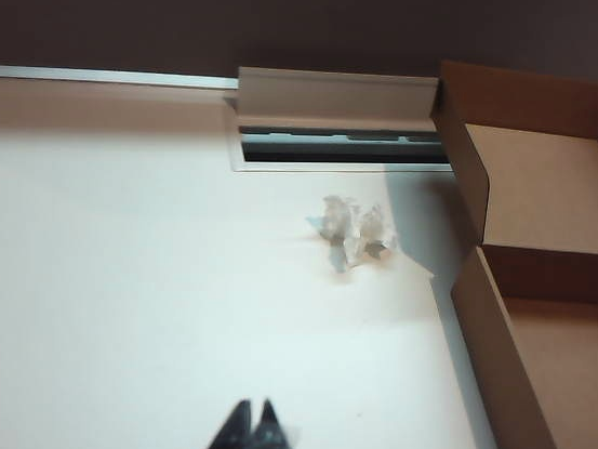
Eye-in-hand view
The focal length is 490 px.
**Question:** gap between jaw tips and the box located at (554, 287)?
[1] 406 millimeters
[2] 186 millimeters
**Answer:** [1]

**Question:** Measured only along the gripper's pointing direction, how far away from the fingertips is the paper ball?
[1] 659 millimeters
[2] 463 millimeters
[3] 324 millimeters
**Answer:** [3]

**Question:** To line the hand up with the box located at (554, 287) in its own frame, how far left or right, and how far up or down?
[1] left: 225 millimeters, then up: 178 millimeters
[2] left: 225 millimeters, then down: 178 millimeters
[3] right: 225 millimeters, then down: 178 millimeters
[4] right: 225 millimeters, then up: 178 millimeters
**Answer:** [3]

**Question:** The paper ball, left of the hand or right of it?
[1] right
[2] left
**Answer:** [1]

